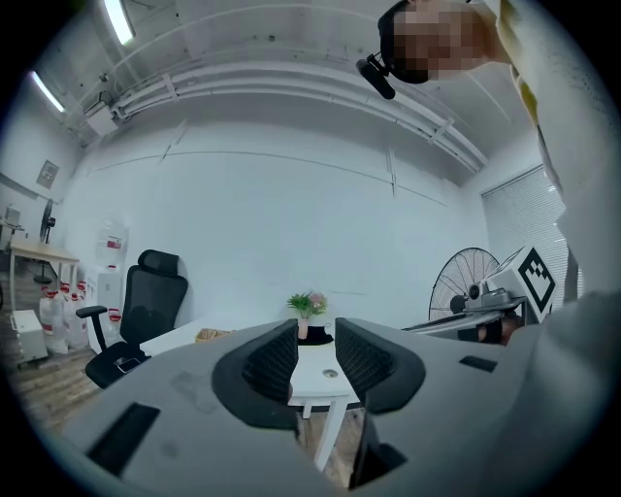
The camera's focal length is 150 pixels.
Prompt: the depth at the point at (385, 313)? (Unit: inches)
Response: 40.9 inches

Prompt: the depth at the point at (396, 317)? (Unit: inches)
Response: 41.1 inches

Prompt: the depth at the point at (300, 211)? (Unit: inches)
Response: 43.3 inches

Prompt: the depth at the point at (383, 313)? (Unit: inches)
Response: 40.8 inches

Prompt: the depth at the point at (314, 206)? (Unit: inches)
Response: 44.3 inches

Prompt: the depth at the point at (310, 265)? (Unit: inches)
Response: 40.6 inches

